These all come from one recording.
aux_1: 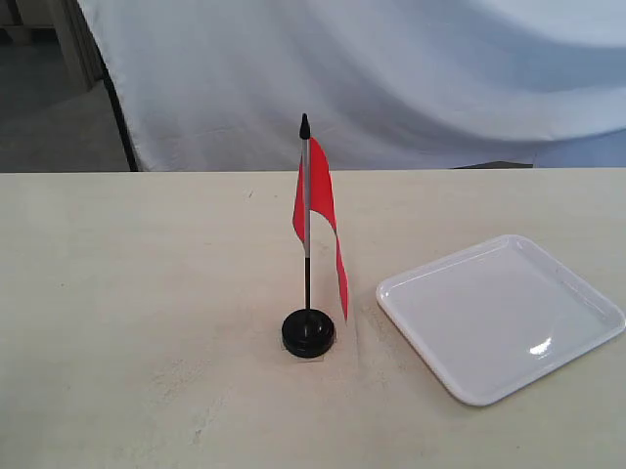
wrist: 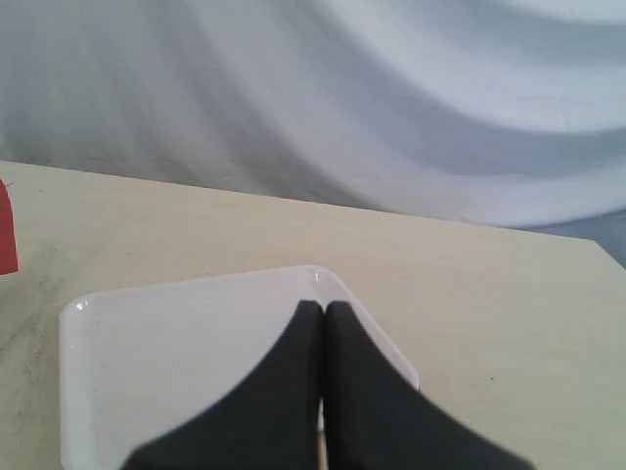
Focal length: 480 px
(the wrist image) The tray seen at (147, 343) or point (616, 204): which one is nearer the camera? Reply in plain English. It looks like the tray seen at (147, 343) is nearer.
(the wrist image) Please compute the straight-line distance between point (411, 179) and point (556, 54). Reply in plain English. Around 421mm, point to point.
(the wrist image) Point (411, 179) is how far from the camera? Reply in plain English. 1223mm from the camera.
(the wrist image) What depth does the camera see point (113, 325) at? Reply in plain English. 418mm.
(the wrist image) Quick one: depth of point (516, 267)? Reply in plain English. About 613mm.
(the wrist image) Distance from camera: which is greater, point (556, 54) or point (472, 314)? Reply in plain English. Point (556, 54), it's more distant.
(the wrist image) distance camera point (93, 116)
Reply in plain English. Point (93, 116) sits about 1080mm away.
